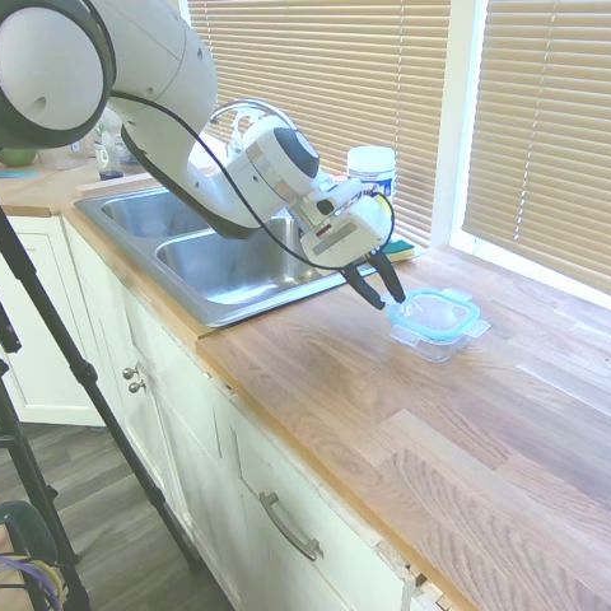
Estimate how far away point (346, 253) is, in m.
0.803
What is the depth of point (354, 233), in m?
0.759
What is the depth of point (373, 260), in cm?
78.0
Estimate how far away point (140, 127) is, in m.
0.499
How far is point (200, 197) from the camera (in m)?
0.634
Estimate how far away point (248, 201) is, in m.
0.678
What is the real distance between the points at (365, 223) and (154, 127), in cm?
31.7
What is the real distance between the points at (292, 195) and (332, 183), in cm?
10.5
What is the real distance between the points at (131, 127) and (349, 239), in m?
0.356
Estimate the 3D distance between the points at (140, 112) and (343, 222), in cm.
34.4
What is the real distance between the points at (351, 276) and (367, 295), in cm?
4.2
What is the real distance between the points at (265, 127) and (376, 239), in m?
0.224
